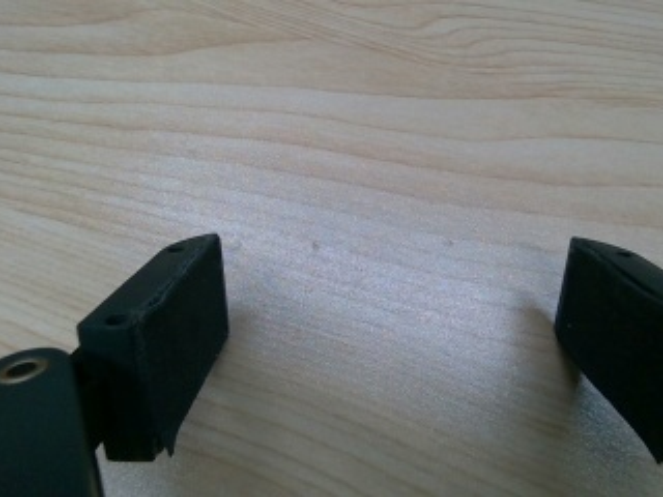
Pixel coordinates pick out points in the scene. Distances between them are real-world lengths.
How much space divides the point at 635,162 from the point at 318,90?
0.307 ft

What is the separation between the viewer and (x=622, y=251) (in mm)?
80

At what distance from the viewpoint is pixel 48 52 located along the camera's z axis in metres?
0.150

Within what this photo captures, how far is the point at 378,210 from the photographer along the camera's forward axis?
0.117 m

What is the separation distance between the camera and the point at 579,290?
8.2 centimetres

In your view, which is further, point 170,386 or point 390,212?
point 390,212

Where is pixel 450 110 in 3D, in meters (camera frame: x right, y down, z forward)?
(0.036, -0.041, 0.132)

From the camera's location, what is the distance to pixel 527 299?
0.104m

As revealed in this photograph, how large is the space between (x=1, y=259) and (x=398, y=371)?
0.333 ft

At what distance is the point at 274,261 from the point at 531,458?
0.071 m

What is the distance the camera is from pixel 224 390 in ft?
0.321

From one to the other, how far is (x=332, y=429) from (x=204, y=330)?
0.035 metres

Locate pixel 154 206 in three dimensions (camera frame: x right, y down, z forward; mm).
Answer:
(-46, -11, 121)

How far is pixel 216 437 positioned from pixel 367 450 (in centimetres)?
3.1

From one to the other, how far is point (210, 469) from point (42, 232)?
0.244ft

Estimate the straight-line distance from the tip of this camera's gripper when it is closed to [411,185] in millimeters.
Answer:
28

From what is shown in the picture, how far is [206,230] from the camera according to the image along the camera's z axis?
0.116 metres

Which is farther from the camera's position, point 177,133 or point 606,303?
point 177,133

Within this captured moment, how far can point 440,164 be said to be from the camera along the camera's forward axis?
12.3 cm

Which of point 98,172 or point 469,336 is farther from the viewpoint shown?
point 98,172

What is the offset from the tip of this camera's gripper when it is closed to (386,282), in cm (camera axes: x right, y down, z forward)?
(-0.2, 0.0, -0.4)

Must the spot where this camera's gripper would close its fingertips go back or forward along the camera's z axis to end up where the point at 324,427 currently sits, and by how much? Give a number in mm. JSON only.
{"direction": "back", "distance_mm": 18}

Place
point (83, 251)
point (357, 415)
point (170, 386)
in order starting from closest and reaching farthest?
point (170, 386) → point (357, 415) → point (83, 251)

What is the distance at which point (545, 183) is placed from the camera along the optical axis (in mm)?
119

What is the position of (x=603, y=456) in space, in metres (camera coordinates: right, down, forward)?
(0.055, 0.042, 0.088)

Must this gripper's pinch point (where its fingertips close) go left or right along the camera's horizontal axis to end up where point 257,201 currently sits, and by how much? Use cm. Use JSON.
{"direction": "left", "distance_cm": 3.4}

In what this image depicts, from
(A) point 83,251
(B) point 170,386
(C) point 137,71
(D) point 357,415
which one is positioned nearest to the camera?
(B) point 170,386
